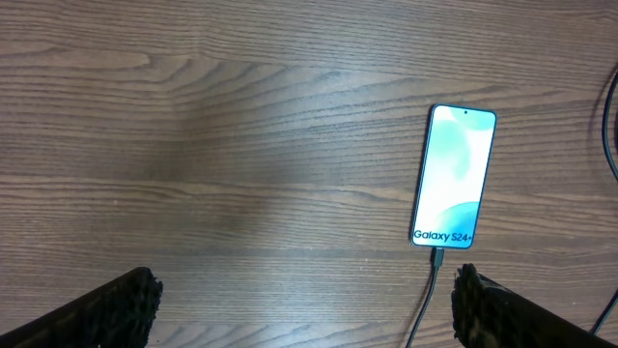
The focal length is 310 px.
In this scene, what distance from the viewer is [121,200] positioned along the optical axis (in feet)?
1.038

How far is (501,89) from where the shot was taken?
0.346m

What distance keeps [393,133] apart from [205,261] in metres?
0.244

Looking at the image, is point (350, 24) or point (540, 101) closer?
point (350, 24)

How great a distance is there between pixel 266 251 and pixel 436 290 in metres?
0.210

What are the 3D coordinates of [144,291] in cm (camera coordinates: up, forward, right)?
(-3.3, 8.9, -4.7)

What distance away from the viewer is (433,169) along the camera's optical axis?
0.342 metres

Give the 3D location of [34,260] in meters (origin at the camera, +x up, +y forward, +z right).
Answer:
(-0.087, 0.316, -0.280)

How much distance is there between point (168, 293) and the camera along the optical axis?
33.7cm

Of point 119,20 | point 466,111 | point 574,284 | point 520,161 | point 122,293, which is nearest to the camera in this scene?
point 122,293

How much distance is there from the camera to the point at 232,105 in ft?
1.033

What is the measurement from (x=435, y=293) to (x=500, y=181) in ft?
0.500

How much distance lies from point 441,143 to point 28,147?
1.363 feet

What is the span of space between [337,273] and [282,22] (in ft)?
0.891

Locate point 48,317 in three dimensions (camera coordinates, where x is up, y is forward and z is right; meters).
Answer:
(-0.029, 0.063, -0.053)

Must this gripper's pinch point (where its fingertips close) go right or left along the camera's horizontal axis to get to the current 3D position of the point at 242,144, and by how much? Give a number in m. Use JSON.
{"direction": "left", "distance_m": 0.068}

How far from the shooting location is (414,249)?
362 mm

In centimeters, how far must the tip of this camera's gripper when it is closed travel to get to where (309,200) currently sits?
24.4

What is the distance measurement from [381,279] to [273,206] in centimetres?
15.3

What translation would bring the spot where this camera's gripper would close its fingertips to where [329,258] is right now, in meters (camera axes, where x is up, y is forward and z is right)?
(-0.060, 0.257, 0.023)

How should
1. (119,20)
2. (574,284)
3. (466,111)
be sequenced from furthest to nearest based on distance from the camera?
(574,284) → (466,111) → (119,20)

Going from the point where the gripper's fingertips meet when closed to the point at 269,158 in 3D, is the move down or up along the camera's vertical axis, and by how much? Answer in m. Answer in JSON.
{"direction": "up", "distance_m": 0.051}

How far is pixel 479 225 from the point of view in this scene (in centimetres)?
36.8

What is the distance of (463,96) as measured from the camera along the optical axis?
342mm

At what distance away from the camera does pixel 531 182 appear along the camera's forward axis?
367 millimetres

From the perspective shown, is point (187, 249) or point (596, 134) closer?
point (187, 249)
